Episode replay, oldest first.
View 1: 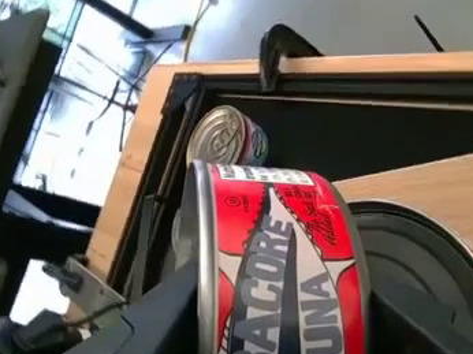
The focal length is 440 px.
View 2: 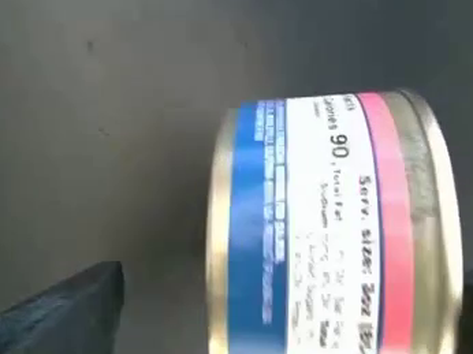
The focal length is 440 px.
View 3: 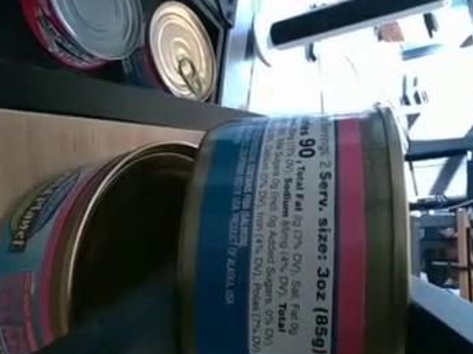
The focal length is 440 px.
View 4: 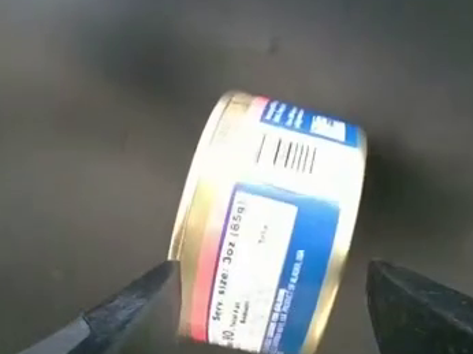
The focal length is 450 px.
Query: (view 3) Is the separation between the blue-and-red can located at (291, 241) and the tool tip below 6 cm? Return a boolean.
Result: True
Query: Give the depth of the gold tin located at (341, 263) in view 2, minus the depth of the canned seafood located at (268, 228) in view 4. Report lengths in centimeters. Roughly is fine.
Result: -3 cm.
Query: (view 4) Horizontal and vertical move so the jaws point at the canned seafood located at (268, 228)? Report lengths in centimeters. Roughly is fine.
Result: 0 cm to the left; 1 cm up.
